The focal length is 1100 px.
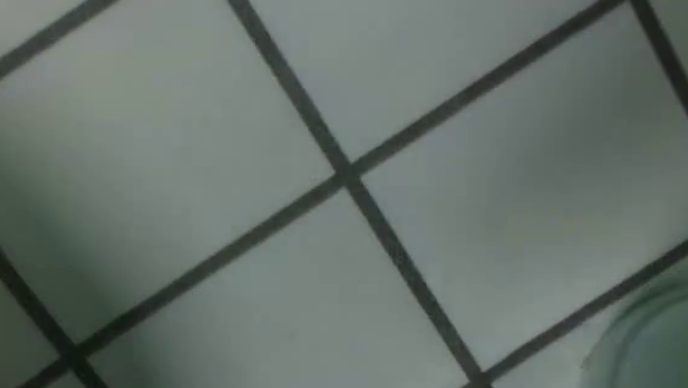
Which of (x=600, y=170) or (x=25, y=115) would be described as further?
(x=600, y=170)

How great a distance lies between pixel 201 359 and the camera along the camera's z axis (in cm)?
16.0

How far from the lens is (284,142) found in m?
0.156

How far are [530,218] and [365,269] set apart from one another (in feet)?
0.085

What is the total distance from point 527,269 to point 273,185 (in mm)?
42

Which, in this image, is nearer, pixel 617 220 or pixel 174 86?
pixel 174 86

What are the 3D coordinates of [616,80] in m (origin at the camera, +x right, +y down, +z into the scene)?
(0.039, -0.016, 0.167)

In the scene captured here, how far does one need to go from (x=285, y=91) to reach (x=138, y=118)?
0.021m

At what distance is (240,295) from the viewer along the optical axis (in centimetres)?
15.9

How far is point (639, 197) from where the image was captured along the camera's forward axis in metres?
0.171

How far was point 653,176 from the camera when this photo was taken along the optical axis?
171mm

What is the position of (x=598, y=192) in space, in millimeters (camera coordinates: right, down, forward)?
(38, 0, 170)

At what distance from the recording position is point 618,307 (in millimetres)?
175

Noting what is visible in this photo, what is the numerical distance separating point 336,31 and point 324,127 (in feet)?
0.044

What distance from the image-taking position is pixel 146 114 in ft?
0.494

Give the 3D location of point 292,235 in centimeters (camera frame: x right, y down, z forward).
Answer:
(-0.7, 0.6, 15.9)

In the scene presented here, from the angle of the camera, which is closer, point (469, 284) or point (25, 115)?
point (25, 115)

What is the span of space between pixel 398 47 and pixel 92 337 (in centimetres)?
6.0

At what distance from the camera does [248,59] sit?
0.153 meters

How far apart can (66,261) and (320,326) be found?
39 mm

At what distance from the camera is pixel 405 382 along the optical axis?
0.168 metres
